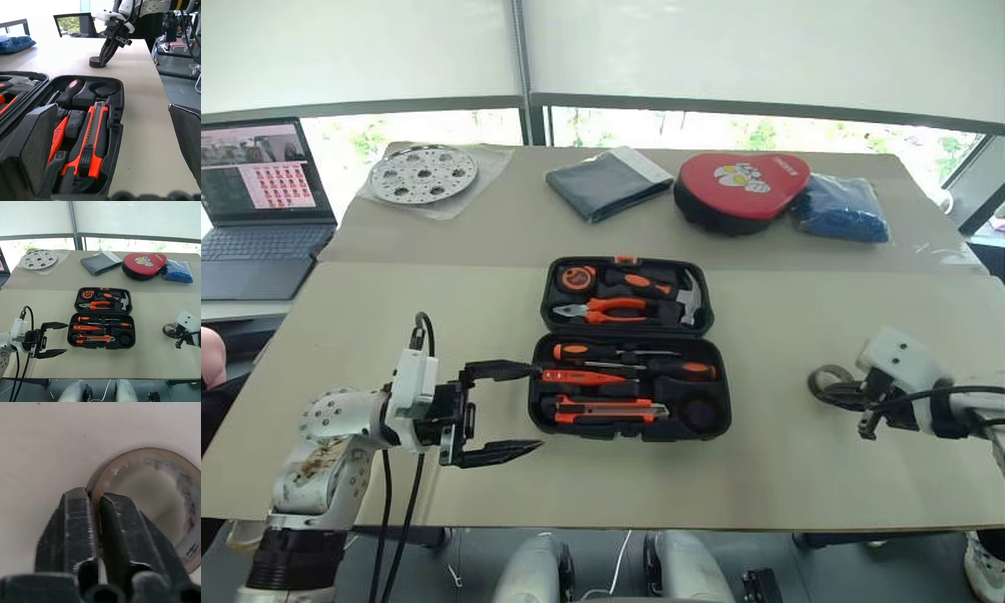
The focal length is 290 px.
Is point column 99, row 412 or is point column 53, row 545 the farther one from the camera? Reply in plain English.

It would be point column 99, row 412.

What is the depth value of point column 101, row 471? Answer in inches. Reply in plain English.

It's about 4.7 inches away.

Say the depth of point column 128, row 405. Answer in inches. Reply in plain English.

About 4.9 inches.

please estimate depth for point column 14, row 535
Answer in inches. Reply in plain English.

Close to 4.4 inches.

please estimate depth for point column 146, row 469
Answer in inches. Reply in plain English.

The depth is 4.9 inches.

